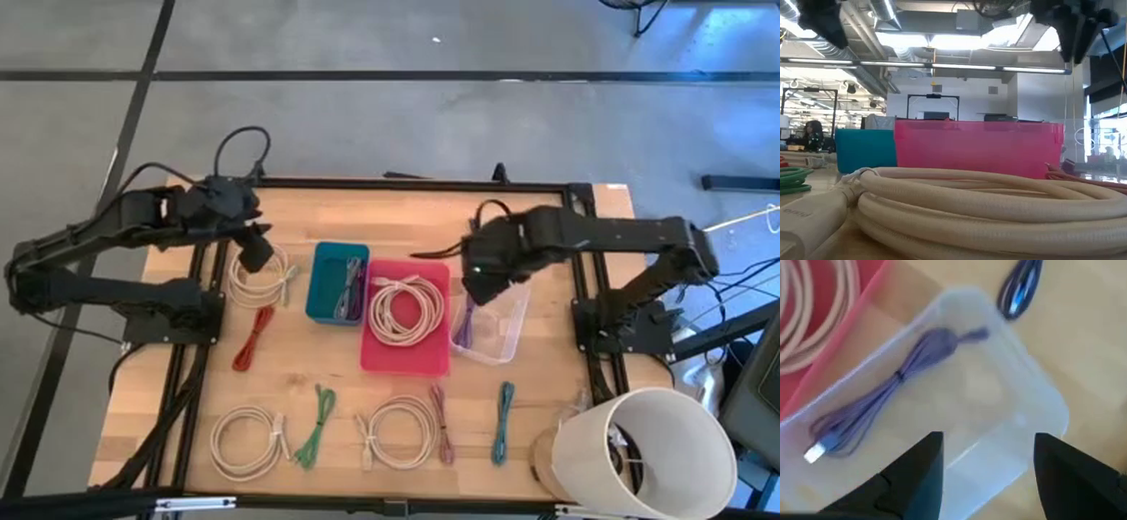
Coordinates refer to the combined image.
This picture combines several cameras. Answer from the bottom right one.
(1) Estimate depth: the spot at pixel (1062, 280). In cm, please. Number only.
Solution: 31.1
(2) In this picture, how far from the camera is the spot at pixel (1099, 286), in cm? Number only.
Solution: 31.6
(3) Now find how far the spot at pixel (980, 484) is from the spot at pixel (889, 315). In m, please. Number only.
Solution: 0.184
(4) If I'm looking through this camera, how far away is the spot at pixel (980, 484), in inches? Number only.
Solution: 12.9
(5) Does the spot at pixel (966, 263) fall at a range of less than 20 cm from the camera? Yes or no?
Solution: No
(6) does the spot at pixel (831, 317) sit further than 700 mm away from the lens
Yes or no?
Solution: No
